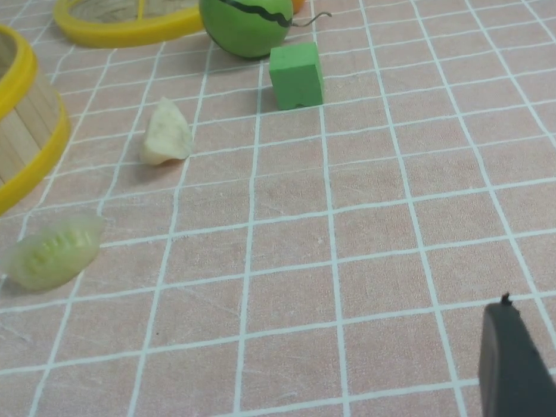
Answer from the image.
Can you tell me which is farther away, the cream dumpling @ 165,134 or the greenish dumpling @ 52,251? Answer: The cream dumpling.
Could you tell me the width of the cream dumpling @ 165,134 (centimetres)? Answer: Approximately 3.2 centimetres.
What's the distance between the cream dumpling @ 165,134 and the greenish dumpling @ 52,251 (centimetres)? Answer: Approximately 11.4 centimetres.
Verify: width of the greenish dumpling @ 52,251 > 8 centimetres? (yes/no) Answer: No.
